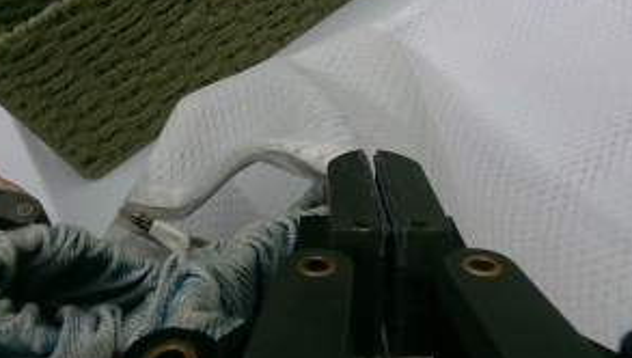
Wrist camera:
**Report the point-to-point distance between the spot at column 231, row 124 and the spot at column 615, row 100. (Unit: m)**
0.24 metres.

**Need to know the nearer one: the spot at column 298, row 35 or the spot at column 615, row 100.**
The spot at column 615, row 100.

**What is the distance between the camera and the spot at column 240, row 208, in m?**
0.29 metres.

**Where along the depth axis is the spot at column 100, row 143, counting from the camera, in m?**
0.34 metres.

**Report the point-to-point distance between the spot at column 240, row 208 and the spot at column 520, row 76. (Unit: m)**
0.20 metres.

**Can you tell how far the spot at column 231, row 124 is from the camera, in m?**
0.19 metres.

**how far away is the spot at column 115, row 104 from the camera in this shot
(Unit: m)**
0.32 metres.

**distance from camera to the spot at column 520, row 76, in m?**
0.30 metres.

